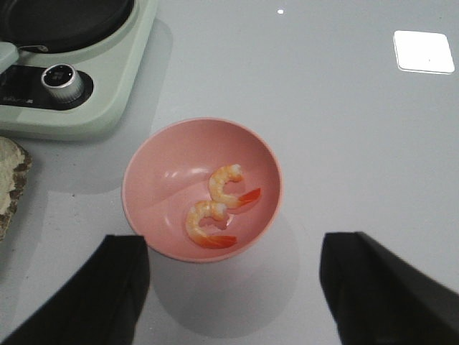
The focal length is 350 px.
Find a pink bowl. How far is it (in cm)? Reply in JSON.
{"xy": [168, 172], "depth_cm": 34.0}
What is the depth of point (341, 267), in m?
0.095
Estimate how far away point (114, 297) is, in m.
0.082
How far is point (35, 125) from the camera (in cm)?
33.1
